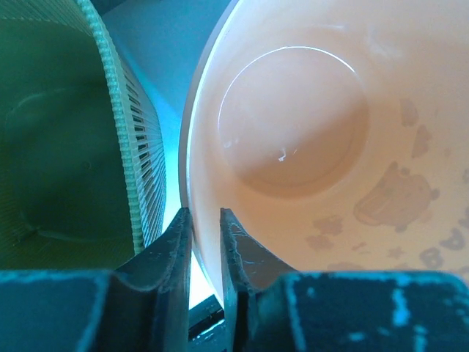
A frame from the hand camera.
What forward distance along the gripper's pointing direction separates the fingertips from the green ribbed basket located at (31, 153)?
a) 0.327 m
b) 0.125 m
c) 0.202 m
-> c
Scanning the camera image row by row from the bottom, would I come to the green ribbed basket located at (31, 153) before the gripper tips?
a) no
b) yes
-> a
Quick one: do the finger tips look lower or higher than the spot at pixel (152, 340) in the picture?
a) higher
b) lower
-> a
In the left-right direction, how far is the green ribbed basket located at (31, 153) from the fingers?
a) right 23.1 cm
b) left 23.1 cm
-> b
